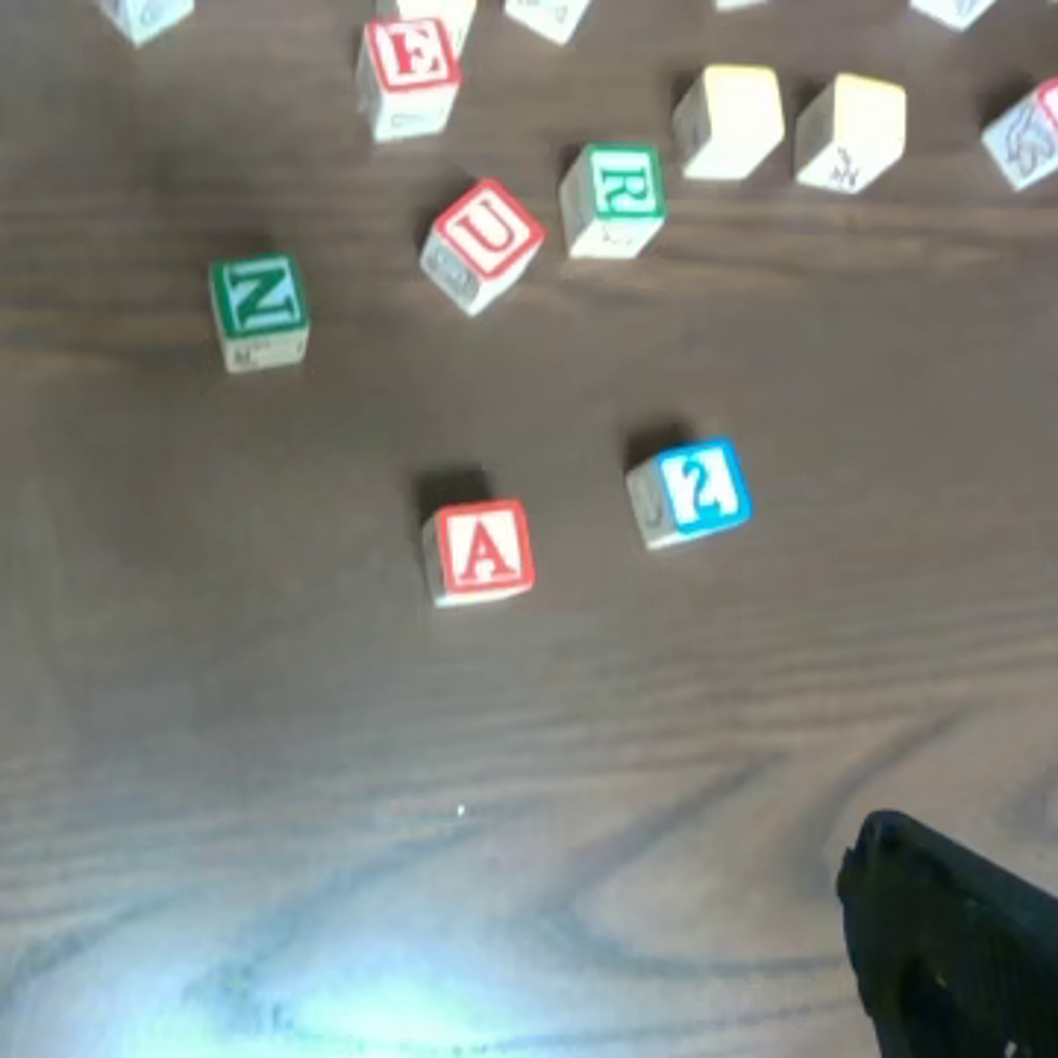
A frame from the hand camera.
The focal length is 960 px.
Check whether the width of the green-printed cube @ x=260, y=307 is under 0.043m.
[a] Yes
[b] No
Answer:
[a] Yes
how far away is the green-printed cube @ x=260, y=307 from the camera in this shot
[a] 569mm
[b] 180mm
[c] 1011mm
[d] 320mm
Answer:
[d] 320mm
